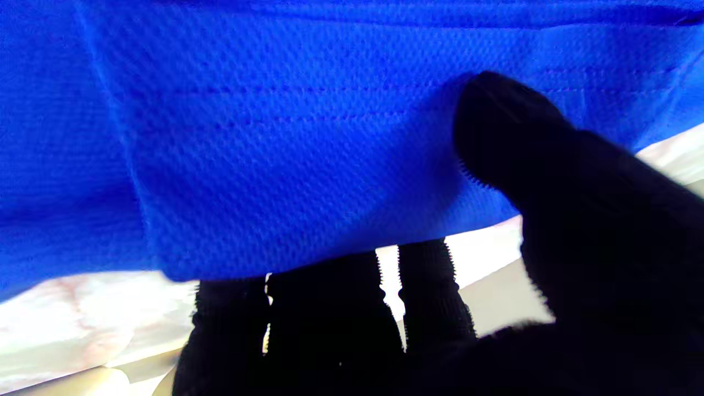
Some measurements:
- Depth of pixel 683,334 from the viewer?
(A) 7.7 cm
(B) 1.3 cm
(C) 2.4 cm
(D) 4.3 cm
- (D) 4.3 cm
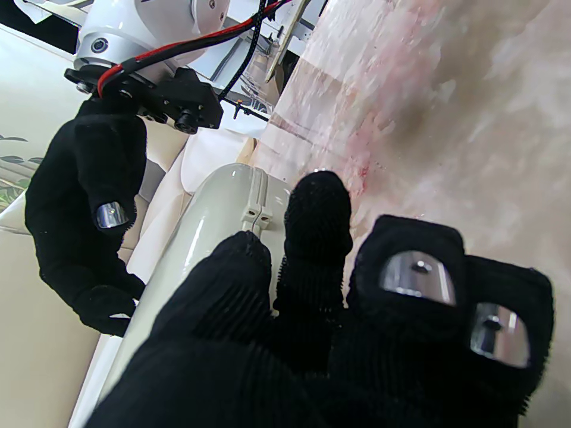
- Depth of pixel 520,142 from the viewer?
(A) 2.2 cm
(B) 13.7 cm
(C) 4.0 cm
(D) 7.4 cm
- (B) 13.7 cm
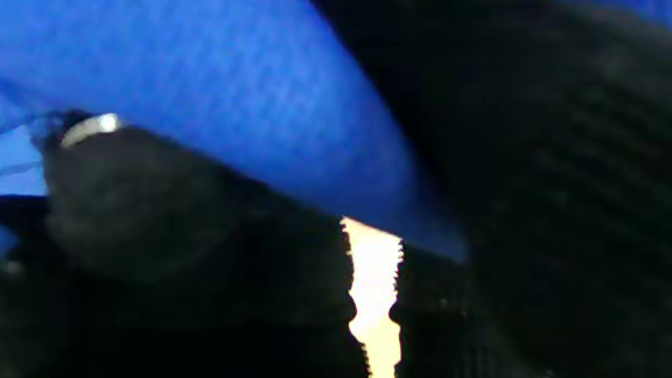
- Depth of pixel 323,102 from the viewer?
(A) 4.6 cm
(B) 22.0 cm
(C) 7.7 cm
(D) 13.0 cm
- (C) 7.7 cm
